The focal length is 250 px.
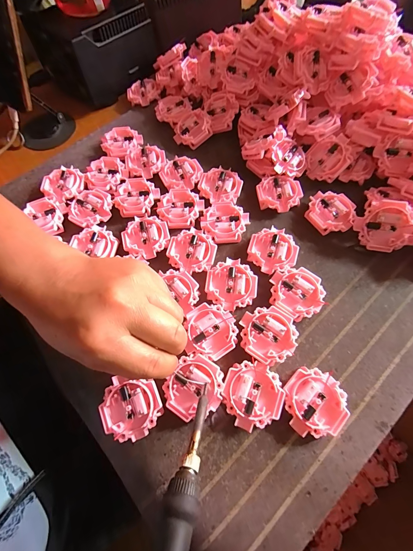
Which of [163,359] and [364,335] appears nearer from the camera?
[163,359]

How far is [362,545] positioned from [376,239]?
2.607 feet

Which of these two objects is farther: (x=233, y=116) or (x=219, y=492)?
(x=233, y=116)

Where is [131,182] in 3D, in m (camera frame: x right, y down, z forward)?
(-0.096, -0.118, 0.321)

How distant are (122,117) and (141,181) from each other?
0.156 m

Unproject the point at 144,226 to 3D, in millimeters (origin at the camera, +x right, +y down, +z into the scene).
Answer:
(-72, -57, 290)

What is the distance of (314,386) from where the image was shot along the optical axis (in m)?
0.221

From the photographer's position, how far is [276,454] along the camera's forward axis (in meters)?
0.215

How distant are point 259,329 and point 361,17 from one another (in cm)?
36.5

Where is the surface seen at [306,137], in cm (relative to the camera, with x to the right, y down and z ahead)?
(13.2, -18.2, 33.2)

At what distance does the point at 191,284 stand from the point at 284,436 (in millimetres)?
161

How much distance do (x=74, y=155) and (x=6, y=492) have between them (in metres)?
0.387

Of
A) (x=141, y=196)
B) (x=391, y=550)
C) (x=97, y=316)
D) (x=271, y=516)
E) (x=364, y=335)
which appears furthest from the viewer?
(x=391, y=550)

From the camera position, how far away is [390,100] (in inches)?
11.98

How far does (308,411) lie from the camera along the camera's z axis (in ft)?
0.704

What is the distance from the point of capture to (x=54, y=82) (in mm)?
394

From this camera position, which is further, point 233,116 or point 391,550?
point 391,550

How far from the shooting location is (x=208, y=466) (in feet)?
0.697

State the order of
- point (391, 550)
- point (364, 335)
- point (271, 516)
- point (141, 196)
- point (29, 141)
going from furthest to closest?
point (391, 550), point (29, 141), point (141, 196), point (364, 335), point (271, 516)

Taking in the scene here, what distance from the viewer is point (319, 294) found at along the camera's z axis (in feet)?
0.833

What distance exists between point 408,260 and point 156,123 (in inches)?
14.94

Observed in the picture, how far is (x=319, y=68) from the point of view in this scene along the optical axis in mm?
308

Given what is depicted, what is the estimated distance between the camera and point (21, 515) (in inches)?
8.50
